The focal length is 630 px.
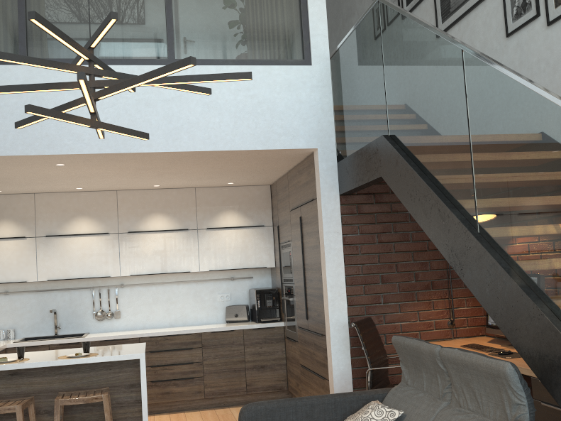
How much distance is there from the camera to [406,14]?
3866mm

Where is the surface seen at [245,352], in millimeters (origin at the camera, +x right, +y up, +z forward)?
(-381, -1524, 6721)

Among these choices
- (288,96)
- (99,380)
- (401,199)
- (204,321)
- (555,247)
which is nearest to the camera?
(555,247)

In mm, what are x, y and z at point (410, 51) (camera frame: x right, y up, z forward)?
(786, 962, 3843)

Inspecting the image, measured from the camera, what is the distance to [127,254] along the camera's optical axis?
6.84 metres

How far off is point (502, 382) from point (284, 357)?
14.3ft

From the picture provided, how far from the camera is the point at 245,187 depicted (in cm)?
718

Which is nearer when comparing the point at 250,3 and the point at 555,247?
the point at 555,247

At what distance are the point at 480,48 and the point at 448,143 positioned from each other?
2.22m

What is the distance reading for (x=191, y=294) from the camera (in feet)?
23.8

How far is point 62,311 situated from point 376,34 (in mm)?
4640

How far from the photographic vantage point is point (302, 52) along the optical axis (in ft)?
17.5

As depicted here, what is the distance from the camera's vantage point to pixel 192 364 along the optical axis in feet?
21.6

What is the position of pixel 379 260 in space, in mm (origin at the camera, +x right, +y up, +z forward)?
(823, -412, 5225)

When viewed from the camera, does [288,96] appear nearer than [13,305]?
Yes

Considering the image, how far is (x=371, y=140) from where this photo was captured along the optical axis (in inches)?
179

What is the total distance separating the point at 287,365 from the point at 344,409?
10.2 feet

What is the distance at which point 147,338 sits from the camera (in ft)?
21.4

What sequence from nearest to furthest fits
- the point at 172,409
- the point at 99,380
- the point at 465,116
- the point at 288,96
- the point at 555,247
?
1. the point at 555,247
2. the point at 465,116
3. the point at 99,380
4. the point at 288,96
5. the point at 172,409

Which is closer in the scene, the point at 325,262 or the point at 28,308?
the point at 325,262

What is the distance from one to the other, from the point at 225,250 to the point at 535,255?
470 centimetres

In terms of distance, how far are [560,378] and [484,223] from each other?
0.85 metres

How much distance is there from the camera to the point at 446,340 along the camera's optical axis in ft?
17.1
